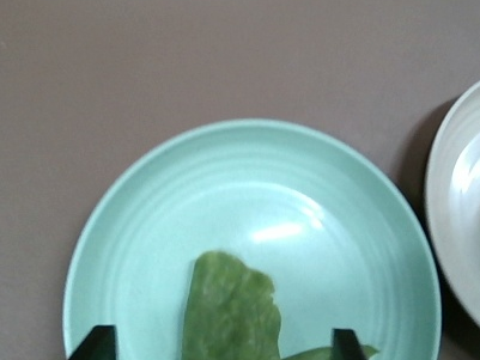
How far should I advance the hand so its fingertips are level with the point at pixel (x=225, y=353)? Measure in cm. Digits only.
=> 7.1
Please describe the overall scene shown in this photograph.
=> The photograph looks down on a plain brownish-grey surface holding a round, glossy dish and part of a second dish at the right edge. A green, leaf-like item rests on the more fully visible dish, and two dark gripper tips appear at the bottom of the frame. Bright reflections of light are visible on both dishes.
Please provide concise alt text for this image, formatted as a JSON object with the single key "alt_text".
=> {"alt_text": "Overhead view of a green, leaf-like item on a pale turquoise plate, with part of a whitish dish at the right edge."}
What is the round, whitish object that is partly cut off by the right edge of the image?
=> A plate or shallow bowl
